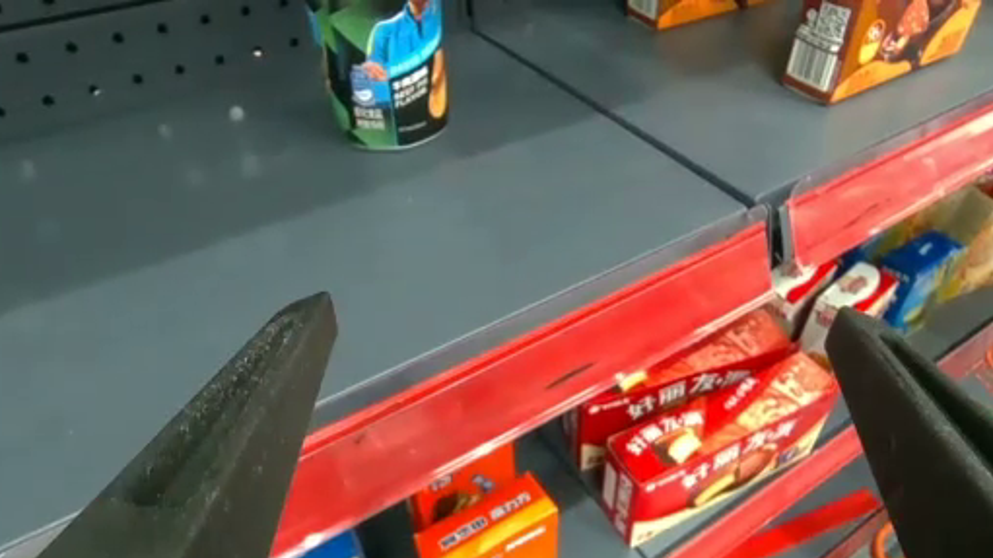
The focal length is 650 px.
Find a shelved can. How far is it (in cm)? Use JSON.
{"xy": [377, 35], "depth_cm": 31.4}
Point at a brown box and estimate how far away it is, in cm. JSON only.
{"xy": [865, 39], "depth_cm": 36.7}
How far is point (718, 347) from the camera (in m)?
0.66
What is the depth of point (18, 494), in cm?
21.2
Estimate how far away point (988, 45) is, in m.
0.45
